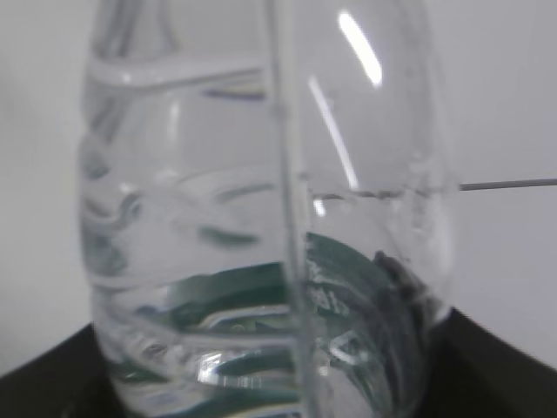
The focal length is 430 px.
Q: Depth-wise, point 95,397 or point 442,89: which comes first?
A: Point 95,397 is nearer the lens.
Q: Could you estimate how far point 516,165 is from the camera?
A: Its depth is about 0.314m.
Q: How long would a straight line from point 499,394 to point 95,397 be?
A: Around 0.060m, point to point.
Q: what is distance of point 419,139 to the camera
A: 0.323m from the camera.
